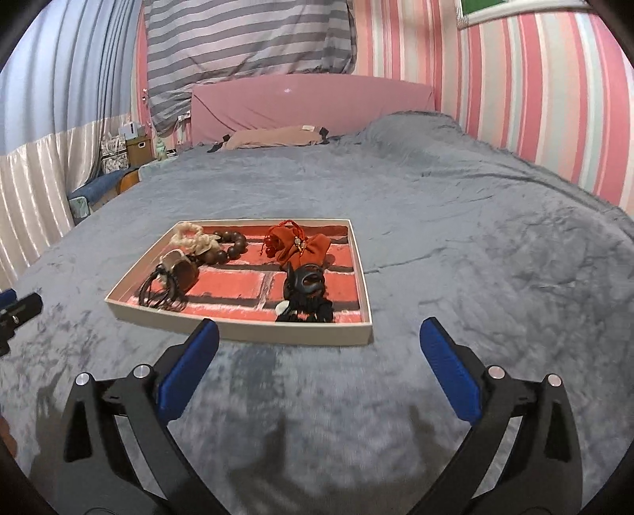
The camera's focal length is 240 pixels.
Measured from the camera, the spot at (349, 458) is 6 inches away.
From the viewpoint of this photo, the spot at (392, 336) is 10 inches away.
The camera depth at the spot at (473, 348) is 8 inches.
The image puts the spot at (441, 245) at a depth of 15 inches.
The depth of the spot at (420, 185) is 27 inches.
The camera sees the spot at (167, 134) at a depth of 68 inches.
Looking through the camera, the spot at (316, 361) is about 9 inches away.
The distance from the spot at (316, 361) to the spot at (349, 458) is 4 inches.
